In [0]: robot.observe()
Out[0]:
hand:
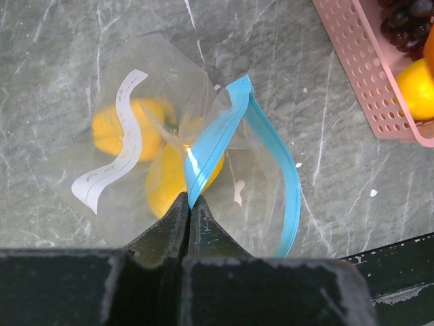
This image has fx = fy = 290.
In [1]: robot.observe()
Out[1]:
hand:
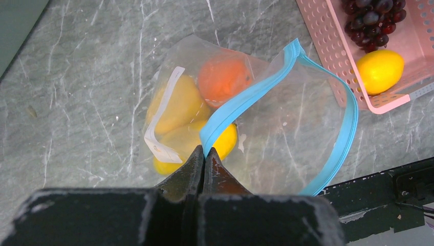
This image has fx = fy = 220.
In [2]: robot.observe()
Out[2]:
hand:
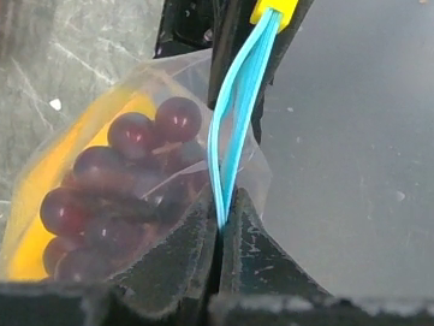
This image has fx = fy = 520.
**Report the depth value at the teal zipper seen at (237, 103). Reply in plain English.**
Its depth is about 13.0 centimetres.

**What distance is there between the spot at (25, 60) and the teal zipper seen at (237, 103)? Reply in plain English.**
Roughly 36.8 centimetres in a straight line.

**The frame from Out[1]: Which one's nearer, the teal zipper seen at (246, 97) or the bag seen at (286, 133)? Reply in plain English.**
The teal zipper, it seems.

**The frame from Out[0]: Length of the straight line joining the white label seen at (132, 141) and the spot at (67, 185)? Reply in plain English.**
It's about 12.1 centimetres.

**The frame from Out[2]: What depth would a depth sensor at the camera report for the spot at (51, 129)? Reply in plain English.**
About 43.8 centimetres from the camera.

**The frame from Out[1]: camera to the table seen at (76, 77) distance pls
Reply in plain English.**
Around 35.4 centimetres.

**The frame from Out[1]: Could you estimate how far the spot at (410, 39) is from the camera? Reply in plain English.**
Roughly 40.2 centimetres.

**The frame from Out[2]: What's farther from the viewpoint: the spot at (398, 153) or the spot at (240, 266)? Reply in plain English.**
The spot at (398, 153) is the more distant one.

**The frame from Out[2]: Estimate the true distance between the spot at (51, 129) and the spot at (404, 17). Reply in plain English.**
Straight line: 46.6 centimetres.

